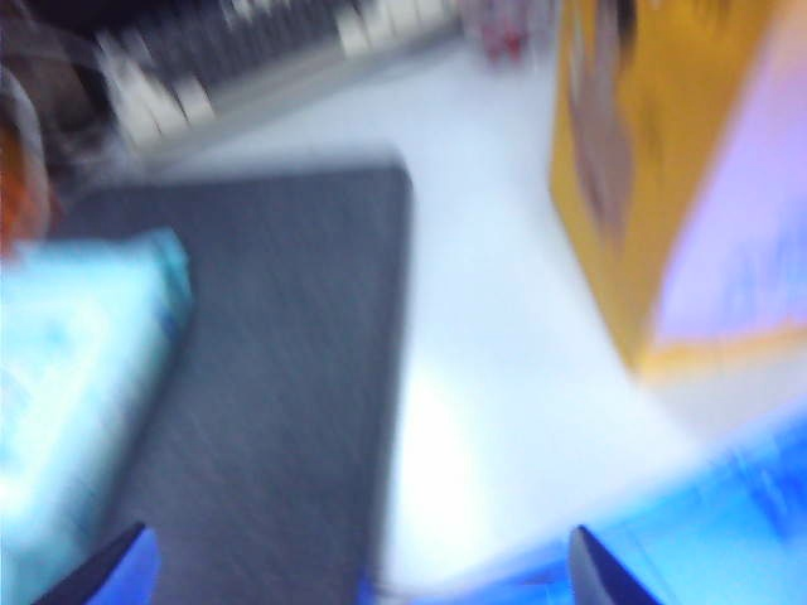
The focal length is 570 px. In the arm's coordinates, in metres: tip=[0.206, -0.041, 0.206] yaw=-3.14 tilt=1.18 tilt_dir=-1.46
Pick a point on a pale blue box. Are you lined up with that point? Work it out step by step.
Pale blue box: pixel (77, 366)
Where the gripper would land, going straight down: below the picture
Gap right in the picture: about -0.196 m
Gap up in the picture: about 0.122 m
Picture right, in the arm's axes = (cos(yaw), sin(yaw)) = (cos(-3.14), sin(-3.14)) = (-1.000, -0.002)
Picture up, in the arm's axes = (-sin(yaw), cos(yaw)) = (0.002, -1.000)
Move = gap right * picture right + gap up * picture up = -0.196 * (-1.000, -0.002) + 0.122 * (0.002, -1.000) = (0.196, -0.122) m
New position = tip + move = (0.206, -0.041) + (0.196, -0.122) = (0.402, -0.163) m
Length of the move = sqrt(0.196^2 + (-0.122)^2) = 0.231 m
Lined up (within 0.02 m)? 0.231 >= 0.02, so no
